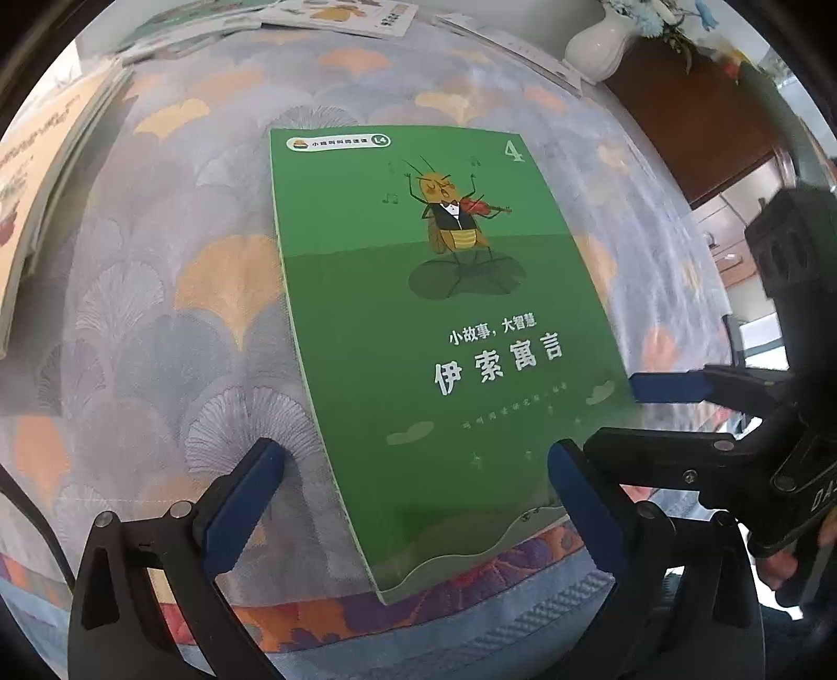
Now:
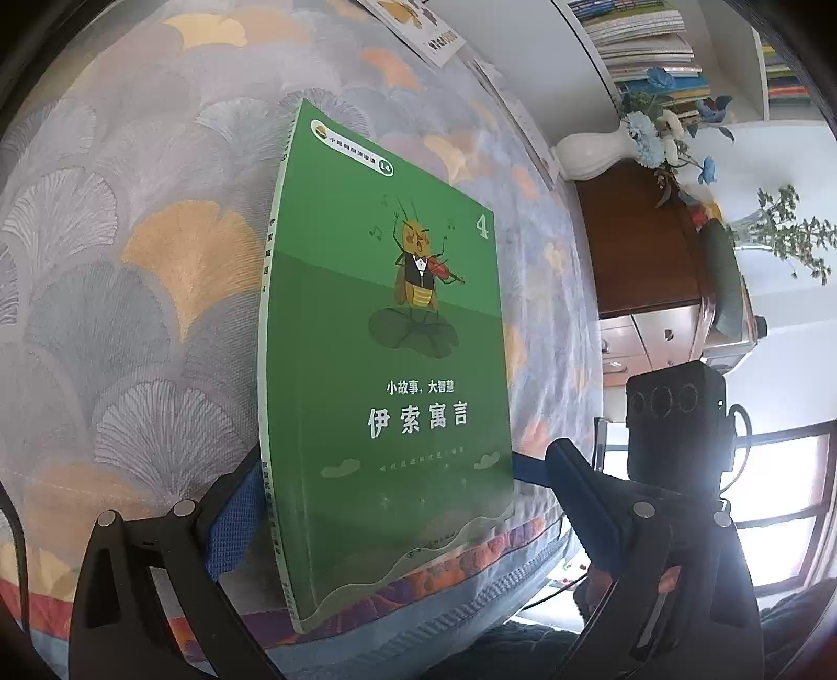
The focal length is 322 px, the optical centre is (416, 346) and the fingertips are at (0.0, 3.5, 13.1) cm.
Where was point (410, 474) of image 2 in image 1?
[504, 424]
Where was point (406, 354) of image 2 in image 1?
[464, 300]
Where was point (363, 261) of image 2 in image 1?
[383, 224]
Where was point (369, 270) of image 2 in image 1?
[395, 234]
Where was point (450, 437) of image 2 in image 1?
[546, 374]
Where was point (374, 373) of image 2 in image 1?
[429, 328]
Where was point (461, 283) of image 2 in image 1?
[508, 213]
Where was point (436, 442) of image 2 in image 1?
[528, 383]
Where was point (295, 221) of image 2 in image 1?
[298, 226]
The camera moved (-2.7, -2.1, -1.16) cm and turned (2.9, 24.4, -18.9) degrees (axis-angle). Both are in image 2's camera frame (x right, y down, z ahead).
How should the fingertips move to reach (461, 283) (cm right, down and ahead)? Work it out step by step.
Match in image 1: (508, 213)
Lens distortion: too large to triangulate
Estimated depth: about 19.0 cm
Right of the camera = (x - centre x) * depth / focal length = (461 - 416) * 19.0 / 322 = 2.7 cm
Down from the camera = (y - centre y) * depth / focal length = (283 - 346) * 19.0 / 322 = -3.7 cm
Offset = (right, down, depth) - fingertips = (2.7, -3.7, 19.0) - (0.0, 3.5, 13.1) = (2.7, -7.2, 5.9) cm
Is that point where the fingertips would close? no
